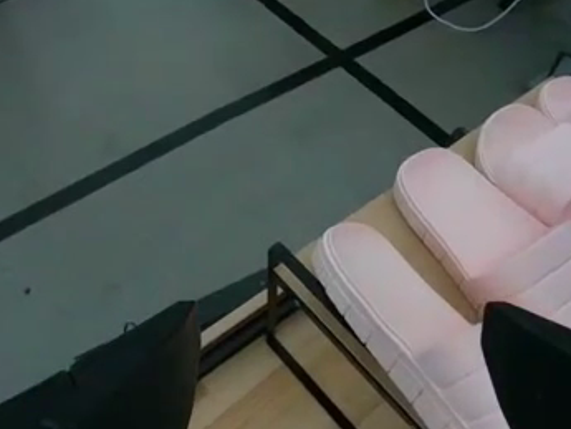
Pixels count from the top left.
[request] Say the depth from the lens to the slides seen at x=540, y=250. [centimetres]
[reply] I'd say 38.5 cm.
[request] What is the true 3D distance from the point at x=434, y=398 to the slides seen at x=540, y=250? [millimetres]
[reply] That's roughly 142 mm.
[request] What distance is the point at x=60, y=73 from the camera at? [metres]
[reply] The camera is 2.074 m from the point at x=60, y=73.
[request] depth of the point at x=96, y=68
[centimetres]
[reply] About 209.6 cm from the camera.
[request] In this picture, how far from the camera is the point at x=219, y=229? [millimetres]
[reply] Maybe 1673 mm.
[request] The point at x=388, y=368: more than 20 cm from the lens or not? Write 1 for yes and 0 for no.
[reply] 1
